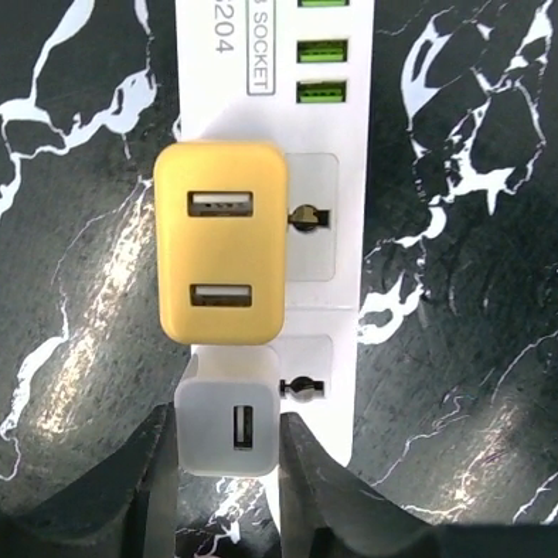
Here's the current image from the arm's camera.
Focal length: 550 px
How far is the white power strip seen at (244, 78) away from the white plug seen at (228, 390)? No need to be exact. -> 3 inches
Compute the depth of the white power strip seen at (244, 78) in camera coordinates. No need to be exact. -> 5 inches
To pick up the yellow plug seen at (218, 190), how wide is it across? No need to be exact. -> 1 inch
